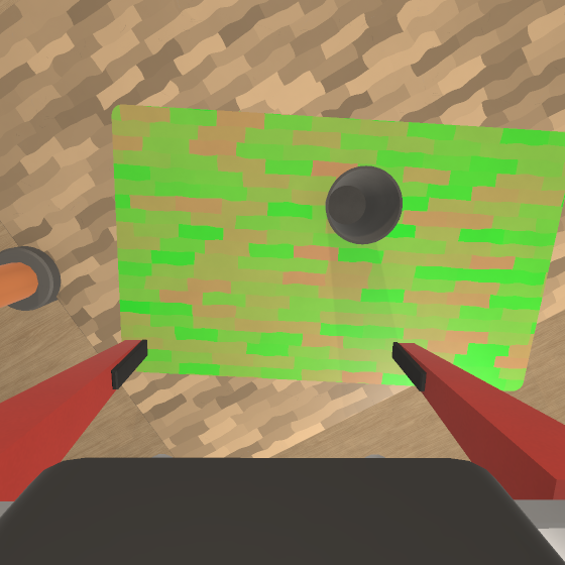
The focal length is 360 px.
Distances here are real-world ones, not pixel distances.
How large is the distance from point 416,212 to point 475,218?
0.084 m

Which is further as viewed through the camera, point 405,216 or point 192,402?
point 192,402

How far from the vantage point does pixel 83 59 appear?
0.453m

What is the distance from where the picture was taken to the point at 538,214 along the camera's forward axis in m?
0.497

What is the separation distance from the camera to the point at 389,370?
548 mm

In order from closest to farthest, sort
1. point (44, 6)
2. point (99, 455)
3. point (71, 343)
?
1. point (44, 6)
2. point (71, 343)
3. point (99, 455)

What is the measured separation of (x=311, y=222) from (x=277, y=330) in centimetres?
16.6

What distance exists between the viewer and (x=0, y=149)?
47.7 centimetres

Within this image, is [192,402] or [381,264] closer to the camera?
[381,264]

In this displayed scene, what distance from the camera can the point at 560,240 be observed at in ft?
1.657

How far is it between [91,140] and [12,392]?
1362 millimetres

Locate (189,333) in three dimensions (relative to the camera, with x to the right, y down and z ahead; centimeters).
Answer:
(-13.9, 7.6, 53.4)

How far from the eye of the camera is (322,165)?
1.582ft

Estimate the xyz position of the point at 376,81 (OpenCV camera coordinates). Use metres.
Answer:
(0.121, -0.258, 0.460)

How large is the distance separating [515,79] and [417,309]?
0.323 m

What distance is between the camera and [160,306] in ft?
1.722

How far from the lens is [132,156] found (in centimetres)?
47.9

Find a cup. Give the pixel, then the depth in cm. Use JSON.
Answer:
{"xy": [363, 205], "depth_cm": 49.0}
